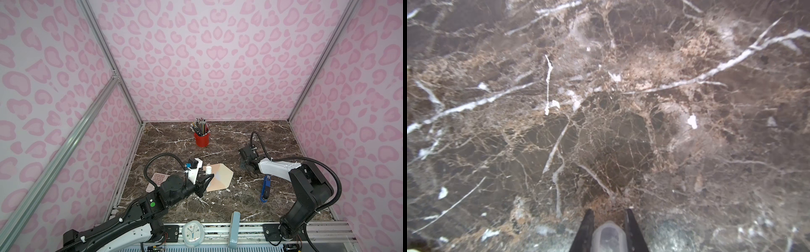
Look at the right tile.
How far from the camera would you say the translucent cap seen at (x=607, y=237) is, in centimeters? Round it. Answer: 10
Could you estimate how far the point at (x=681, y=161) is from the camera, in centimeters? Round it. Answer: 12
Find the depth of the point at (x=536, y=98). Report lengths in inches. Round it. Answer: 5
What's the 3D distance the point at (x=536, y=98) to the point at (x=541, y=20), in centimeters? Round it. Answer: 8
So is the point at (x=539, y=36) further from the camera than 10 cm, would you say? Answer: Yes
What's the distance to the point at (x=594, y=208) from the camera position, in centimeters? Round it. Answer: 11
